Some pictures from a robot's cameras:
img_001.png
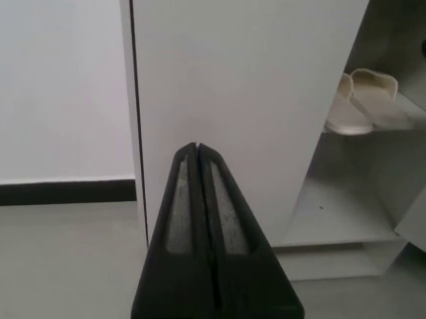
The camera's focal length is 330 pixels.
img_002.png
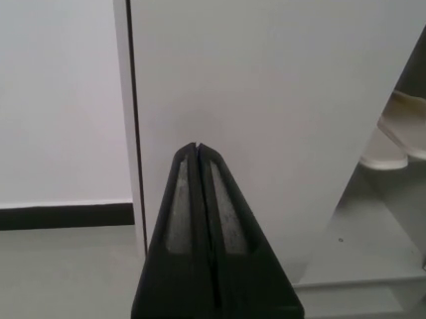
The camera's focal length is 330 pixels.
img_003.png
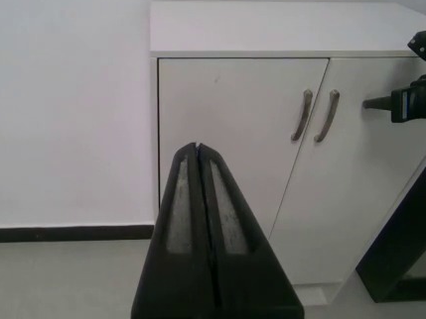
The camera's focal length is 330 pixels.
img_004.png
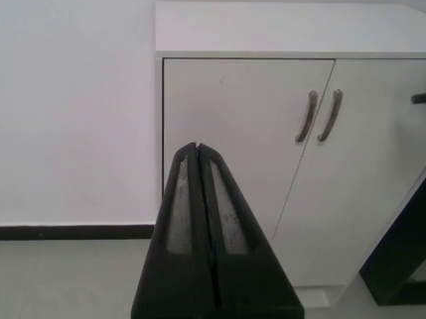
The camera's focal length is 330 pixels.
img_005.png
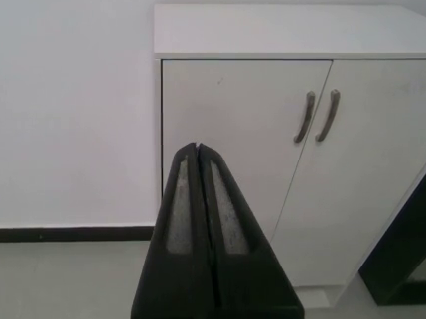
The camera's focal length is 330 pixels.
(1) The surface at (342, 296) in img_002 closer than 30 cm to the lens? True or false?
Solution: false
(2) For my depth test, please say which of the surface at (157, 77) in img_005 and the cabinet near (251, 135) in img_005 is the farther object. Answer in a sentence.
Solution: Depth comparison of the surface at (157, 77) in img_005 and the cabinet near (251, 135) in img_005: the farther is the cabinet near (251, 135) in img_005.
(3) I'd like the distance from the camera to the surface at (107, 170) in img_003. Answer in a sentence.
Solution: The distance from the camera to the surface at (107, 170) in img_003 is 88.2 cm.
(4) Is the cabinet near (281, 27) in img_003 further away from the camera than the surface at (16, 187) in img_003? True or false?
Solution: false
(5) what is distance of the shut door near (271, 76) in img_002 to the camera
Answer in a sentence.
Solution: The distance between the lens and the shut door near (271, 76) in img_002 is 27.9 cm.
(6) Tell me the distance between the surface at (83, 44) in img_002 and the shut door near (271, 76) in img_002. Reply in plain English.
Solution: Straight-line distance, the surface at (83, 44) in img_002 to the shut door near (271, 76) in img_002: 34.8 cm.
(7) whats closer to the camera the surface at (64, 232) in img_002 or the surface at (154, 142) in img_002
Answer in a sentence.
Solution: Of the surface at (64, 232) in img_002 and the surface at (154, 142) in img_002, the lower depth value goes to the surface at (154, 142) in img_002.
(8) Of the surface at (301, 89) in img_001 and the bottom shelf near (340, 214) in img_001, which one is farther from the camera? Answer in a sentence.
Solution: Between the surface at (301, 89) in img_001 and the bottom shelf near (340, 214) in img_001, the one that lies farther from the camera is the bottom shelf near (340, 214) in img_001.
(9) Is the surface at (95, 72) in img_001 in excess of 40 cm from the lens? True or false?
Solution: true
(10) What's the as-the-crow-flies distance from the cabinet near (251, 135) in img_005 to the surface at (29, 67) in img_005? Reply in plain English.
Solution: Straight-line distance, the cabinet near (251, 135) in img_005 to the surface at (29, 67) in img_005: 51.2 cm.
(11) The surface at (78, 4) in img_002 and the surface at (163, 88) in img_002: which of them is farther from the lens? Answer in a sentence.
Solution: Of the surface at (78, 4) in img_002 and the surface at (163, 88) in img_002, the more remote from the camera is the surface at (78, 4) in img_002.
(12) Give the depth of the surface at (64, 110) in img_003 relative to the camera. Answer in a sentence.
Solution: In camera coordinates, the surface at (64, 110) in img_003 has a depth of 74.7 cm.
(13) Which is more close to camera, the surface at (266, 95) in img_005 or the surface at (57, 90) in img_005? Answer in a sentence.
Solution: Of the surface at (266, 95) in img_005 and the surface at (57, 90) in img_005, the lower depth value goes to the surface at (266, 95) in img_005.
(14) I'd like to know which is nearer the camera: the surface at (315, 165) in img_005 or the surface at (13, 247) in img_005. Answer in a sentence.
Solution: Of the surface at (315, 165) in img_005 and the surface at (13, 247) in img_005, the shallower in depth is the surface at (315, 165) in img_005.
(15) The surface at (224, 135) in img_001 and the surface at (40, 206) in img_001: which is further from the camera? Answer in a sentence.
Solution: Checking the surface at (224, 135) in img_001 against the surface at (40, 206) in img_001, the farther from the camera turns out to be the surface at (40, 206) in img_001.
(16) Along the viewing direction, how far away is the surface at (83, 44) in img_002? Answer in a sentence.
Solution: The camera is separated from the surface at (83, 44) in img_002 by 49.2 cm.
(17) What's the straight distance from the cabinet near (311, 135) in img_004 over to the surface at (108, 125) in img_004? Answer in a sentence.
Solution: distance from the cabinet near (311, 135) in img_004 to the surface at (108, 125) in img_004 is roughly 48.4 cm
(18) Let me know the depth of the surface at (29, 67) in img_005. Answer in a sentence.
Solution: The camera is separated from the surface at (29, 67) in img_005 by 67.3 cm.
